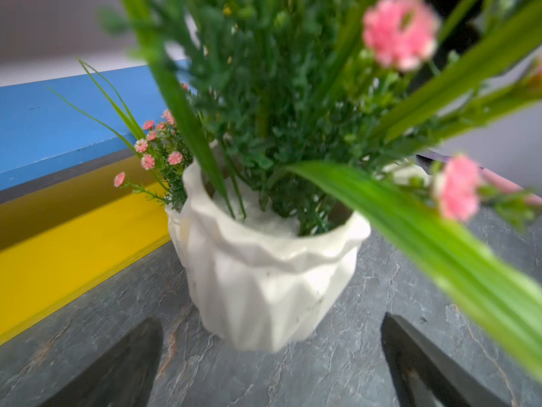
Estimate the gripper-frame move that brings the fingertips to the white pot @ [266, 283].
Left 0.1 centimeters, up 2.5 centimeters and back 0.1 centimeters
